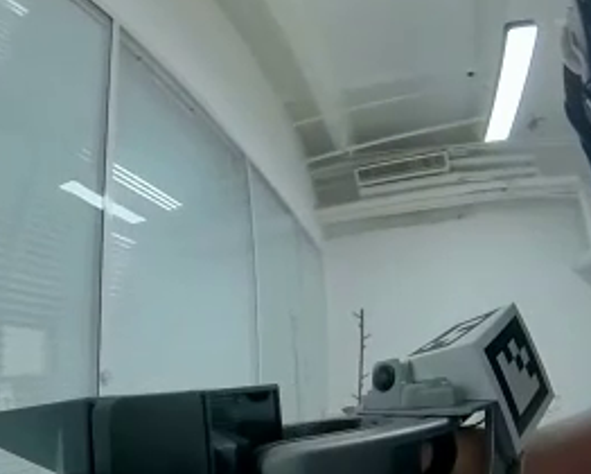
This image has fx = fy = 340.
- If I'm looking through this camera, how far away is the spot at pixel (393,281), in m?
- 3.59 m
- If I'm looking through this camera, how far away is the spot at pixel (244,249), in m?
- 1.71 m
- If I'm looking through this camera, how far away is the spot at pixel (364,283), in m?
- 3.61 m
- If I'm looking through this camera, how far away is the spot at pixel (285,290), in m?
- 2.25 m
